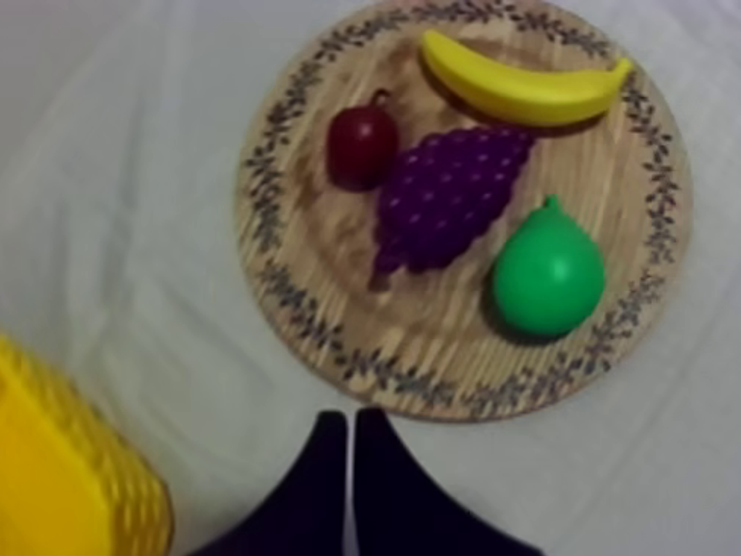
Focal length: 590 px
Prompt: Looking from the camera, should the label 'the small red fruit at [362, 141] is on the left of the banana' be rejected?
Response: no

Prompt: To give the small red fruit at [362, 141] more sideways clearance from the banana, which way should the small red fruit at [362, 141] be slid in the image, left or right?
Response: left

